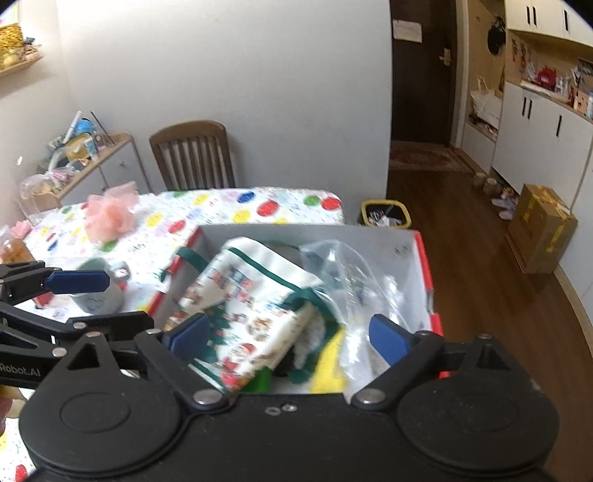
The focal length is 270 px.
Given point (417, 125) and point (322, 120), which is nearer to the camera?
point (322, 120)

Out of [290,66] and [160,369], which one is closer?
[160,369]

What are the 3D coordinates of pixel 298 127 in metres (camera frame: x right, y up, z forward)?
(0.035, 0.556, 1.138)

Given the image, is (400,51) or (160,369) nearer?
(160,369)

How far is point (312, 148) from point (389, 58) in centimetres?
55.1

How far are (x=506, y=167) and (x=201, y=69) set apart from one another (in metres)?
2.189

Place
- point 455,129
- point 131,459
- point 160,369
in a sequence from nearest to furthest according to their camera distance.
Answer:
point 131,459
point 160,369
point 455,129

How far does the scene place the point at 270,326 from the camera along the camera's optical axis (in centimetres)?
26.9

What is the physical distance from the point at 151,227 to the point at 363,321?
0.489 metres

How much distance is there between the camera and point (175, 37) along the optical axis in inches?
33.39

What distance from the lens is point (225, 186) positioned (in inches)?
50.16

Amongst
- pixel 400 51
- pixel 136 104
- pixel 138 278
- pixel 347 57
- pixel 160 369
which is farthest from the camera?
pixel 400 51

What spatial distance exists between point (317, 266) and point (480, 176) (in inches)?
89.29

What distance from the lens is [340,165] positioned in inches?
49.04

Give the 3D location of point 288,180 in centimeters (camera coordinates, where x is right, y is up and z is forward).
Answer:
(-1.3, 35.5, 131.8)

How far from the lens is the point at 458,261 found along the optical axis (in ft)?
4.417

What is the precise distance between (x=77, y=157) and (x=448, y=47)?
10.074ft

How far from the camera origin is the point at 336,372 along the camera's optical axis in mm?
224

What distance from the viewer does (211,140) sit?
1150 millimetres

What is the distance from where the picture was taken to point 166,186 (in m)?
1.328

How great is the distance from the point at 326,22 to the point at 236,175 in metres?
0.841

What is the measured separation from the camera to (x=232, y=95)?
1047mm

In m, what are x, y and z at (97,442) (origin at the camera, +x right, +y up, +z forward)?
(-0.036, -0.035, 0.032)
